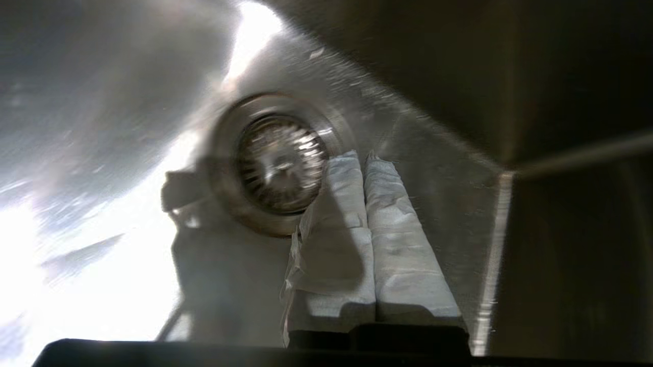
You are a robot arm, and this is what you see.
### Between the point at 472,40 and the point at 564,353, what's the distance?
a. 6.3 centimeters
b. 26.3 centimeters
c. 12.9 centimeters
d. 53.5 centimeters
b

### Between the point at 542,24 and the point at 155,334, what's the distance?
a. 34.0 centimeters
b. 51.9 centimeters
a

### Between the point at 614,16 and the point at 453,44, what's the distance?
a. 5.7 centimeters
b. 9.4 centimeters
b

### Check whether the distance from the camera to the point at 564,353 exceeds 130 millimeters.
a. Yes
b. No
a

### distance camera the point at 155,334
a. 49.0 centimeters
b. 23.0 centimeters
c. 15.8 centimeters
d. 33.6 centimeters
b

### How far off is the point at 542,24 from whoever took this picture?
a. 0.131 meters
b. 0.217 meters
b

